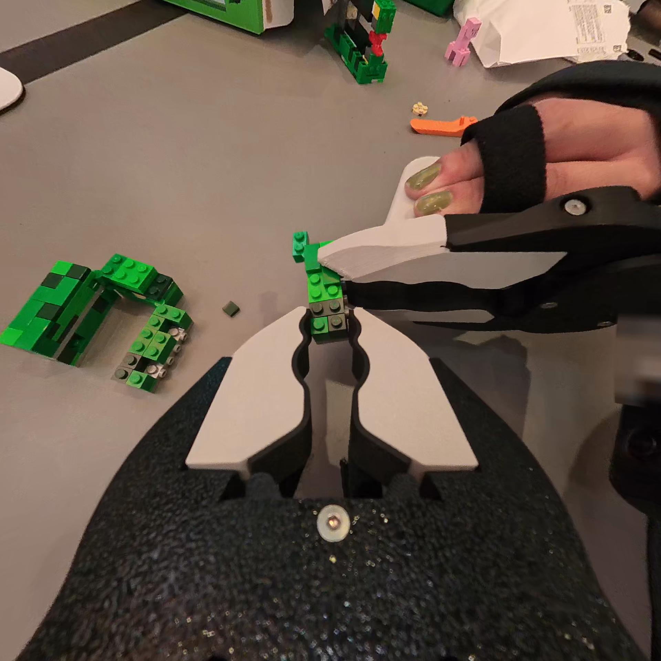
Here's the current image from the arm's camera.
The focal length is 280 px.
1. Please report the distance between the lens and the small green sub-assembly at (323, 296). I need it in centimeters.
Around 12.9 cm
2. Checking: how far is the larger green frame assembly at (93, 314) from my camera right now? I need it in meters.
Around 0.158 m
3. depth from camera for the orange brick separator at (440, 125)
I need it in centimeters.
Around 28.9 cm
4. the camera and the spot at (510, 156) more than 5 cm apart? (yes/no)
Yes
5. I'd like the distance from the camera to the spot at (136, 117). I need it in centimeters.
Around 23.9 cm
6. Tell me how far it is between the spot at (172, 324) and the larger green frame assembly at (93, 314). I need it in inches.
Around 1.6 in
